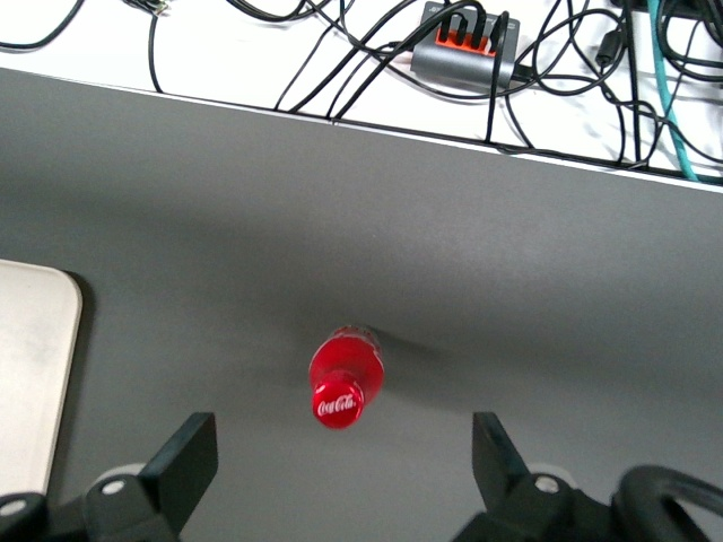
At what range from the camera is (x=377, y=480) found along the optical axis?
0.40 metres

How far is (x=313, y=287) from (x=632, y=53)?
37.3cm

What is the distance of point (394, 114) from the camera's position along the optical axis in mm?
421

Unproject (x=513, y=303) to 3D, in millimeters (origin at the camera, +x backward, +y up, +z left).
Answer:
(-407, -30, -137)

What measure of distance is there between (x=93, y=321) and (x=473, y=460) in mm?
400

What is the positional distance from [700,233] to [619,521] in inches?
16.73

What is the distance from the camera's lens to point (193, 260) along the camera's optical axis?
0.41m

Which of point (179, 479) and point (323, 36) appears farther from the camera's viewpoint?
point (323, 36)

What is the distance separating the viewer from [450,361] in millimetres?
405

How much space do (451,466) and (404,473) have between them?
1.71 inches

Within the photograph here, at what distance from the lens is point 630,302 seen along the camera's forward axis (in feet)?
1.33

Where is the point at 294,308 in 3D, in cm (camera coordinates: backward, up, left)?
(-40.8, -3.5, 6.8)

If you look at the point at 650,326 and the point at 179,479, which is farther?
the point at 650,326

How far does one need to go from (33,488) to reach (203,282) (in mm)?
248

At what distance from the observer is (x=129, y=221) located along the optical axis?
41.2 centimetres

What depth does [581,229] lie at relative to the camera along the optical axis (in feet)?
1.34

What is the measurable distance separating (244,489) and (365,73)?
0.41 metres

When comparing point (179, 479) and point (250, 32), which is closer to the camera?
point (179, 479)

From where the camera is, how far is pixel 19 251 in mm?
412

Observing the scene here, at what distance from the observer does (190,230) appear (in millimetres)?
412

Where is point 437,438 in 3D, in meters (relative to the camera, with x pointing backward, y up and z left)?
(-0.402, -0.155, -0.066)
